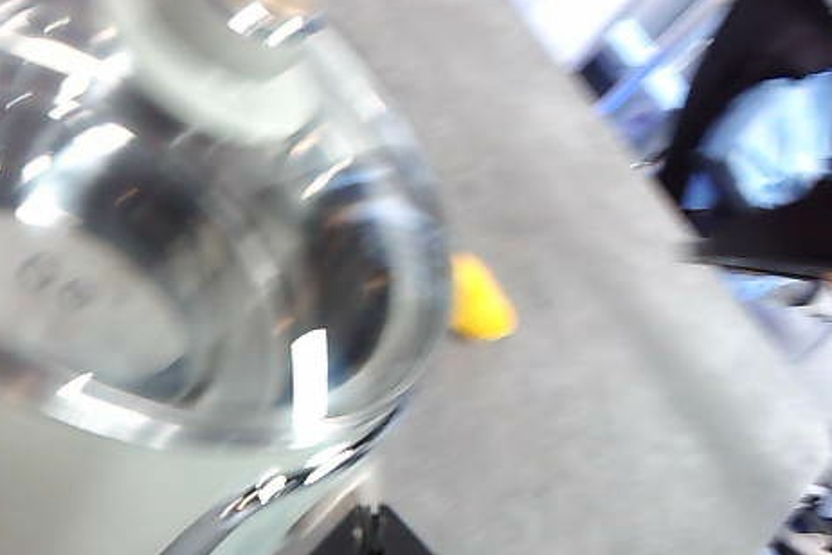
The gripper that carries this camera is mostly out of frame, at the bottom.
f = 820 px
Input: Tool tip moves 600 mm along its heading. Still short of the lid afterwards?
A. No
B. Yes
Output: A
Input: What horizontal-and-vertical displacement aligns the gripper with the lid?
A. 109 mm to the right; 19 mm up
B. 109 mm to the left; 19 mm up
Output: B
